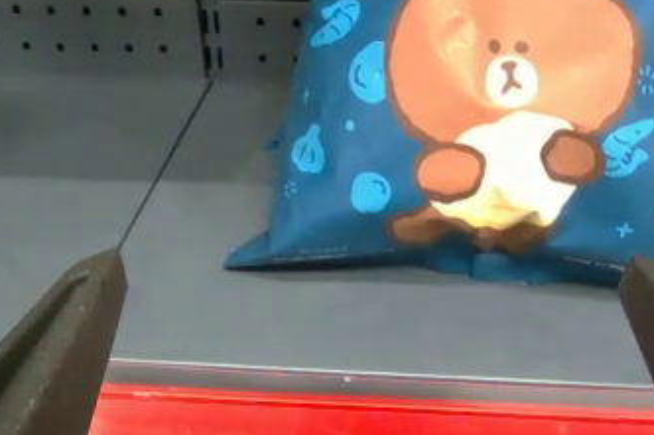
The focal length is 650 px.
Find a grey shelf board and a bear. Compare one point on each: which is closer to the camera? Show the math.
Grey shelf board: at (371, 321), depth ≈ 25.1 cm
Bear: at (513, 40), depth ≈ 22.3 cm
Comparison: 22.3 < 25.1
Answer: bear
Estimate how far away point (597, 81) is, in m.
0.224
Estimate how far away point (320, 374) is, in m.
0.229
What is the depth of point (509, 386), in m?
0.225
